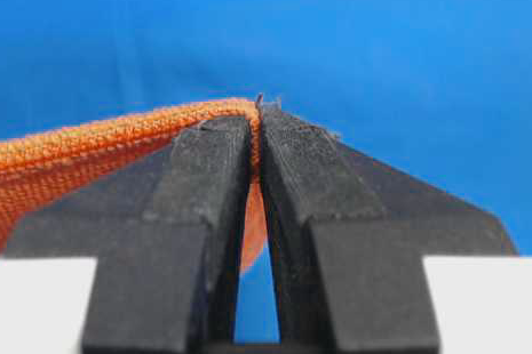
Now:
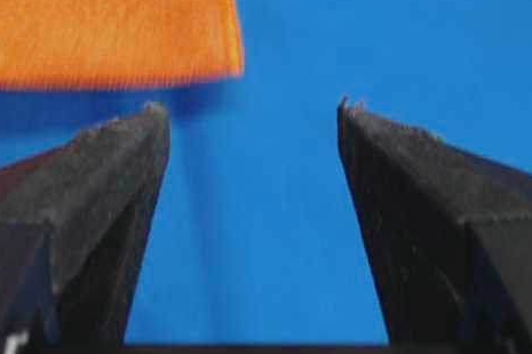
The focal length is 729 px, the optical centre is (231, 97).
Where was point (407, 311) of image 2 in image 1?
on the gripper
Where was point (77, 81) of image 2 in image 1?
out of view
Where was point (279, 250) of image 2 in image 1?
out of view
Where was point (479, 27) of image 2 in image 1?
out of view
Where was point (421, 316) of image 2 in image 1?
on the gripper
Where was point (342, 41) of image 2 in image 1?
out of view
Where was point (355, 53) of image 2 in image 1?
out of view
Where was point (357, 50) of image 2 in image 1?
out of view
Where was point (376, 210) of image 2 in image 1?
on the gripper
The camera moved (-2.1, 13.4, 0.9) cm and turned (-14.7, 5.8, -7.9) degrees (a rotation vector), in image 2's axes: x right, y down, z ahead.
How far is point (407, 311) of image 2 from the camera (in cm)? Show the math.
Match in image 1: it moves with the camera, so can't triangulate
Depth by eye ≈ 11.9 cm
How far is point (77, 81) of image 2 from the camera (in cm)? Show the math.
Match in image 1: out of view, so can't triangulate
Depth by eye ≈ 24.9 cm
